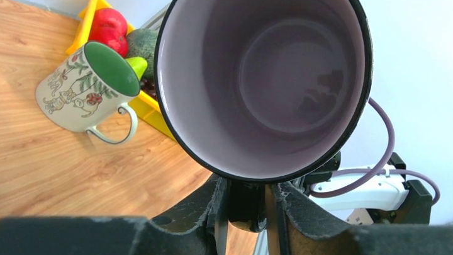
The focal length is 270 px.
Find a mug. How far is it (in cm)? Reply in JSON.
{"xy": [89, 89], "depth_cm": 38.2}
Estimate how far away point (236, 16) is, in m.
0.12
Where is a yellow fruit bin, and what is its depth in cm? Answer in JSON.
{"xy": [144, 104], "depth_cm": 57.2}
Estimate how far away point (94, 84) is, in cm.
37.9
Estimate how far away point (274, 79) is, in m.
0.14
